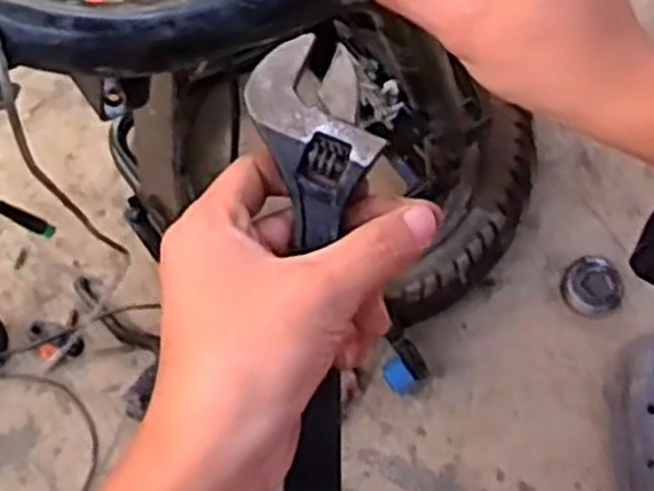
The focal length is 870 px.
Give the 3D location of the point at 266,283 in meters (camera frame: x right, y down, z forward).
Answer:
(-0.020, 0.012, 0.287)

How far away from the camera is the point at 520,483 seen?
0.744 metres

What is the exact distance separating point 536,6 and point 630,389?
0.484m

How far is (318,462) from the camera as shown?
0.350 metres

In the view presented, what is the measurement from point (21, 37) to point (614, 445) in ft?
1.959

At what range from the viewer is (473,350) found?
0.784 m

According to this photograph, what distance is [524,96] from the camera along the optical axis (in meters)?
0.348

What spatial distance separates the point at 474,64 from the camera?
0.351 metres

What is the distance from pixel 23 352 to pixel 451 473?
0.391m

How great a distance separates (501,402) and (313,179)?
0.492 metres

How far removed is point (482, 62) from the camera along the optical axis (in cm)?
34.7

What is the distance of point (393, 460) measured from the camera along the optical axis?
0.752 m

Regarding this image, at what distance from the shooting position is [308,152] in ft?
1.068

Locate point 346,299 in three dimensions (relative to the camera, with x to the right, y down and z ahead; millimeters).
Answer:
(6, 18, 291)

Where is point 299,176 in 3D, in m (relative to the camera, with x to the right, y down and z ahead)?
(-0.011, -0.027, 0.328)

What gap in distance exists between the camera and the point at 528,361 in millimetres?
779

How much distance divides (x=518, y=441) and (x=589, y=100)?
1.579ft
